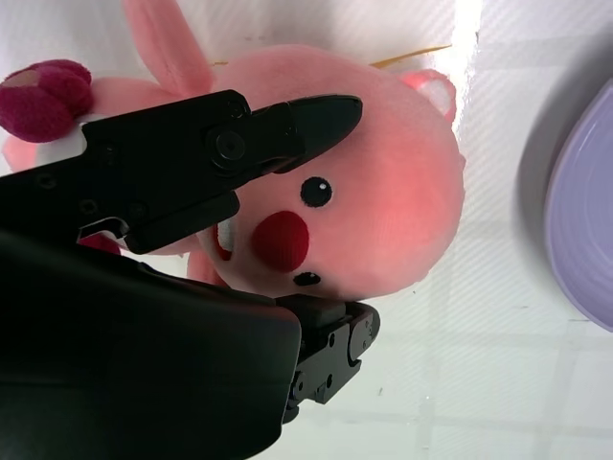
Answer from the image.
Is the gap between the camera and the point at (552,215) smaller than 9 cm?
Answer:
No.
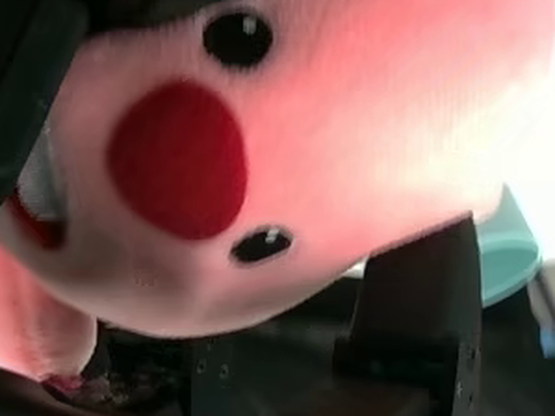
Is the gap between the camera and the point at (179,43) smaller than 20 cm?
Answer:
Yes.
